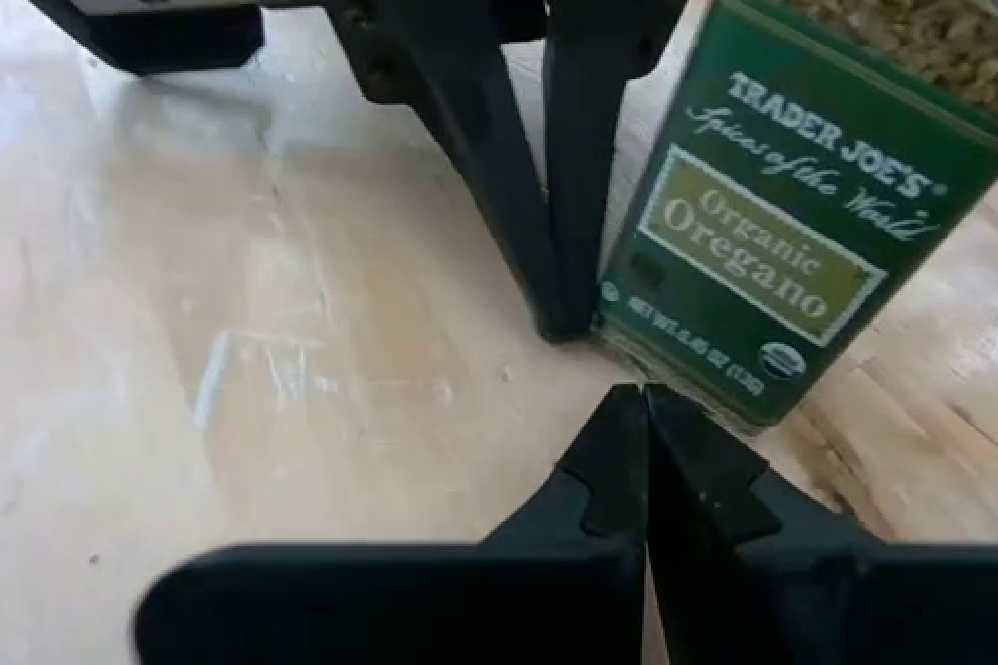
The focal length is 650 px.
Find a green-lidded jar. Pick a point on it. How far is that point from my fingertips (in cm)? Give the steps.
Where the fingertips would meet: at (646, 418), depth ≈ 10.9 cm
Green-lidded jar: at (846, 131), depth ≈ 7.9 cm
Ahead = object depth - fingertip depth = 7.9 - 10.9 = -3.0 cm
Right of the fingertips ≈ 2.2 cm
Down from the fingertips ≈ -4.0 cm
Straight-line distance = √(ahead² + right² + down²) = √((-3.0)² + 2.2² + (-4.0)²) = 5.5 cm
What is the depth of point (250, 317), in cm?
11.5
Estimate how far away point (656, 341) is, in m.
0.117
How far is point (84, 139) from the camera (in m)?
0.133
